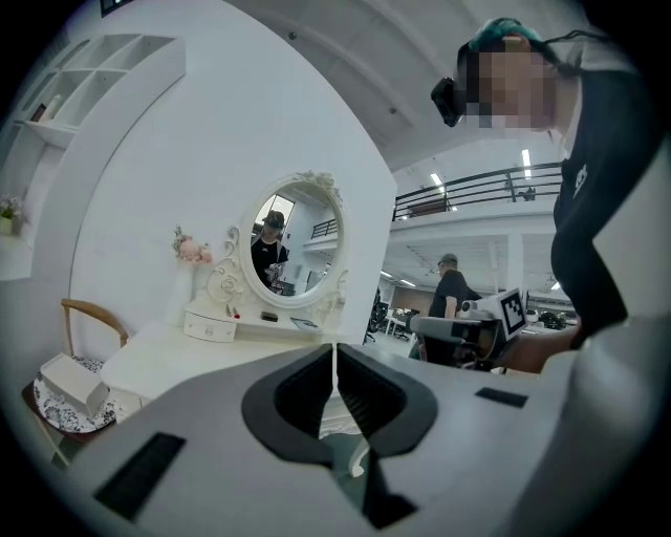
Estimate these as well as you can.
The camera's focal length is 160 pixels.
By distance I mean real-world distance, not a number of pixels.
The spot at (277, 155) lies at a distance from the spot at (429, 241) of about 121.6 inches.
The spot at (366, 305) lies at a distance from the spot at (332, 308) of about 13.1 inches.
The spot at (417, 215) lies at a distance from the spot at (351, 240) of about 122.9 inches.
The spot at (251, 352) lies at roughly 18.7 inches from the camera.
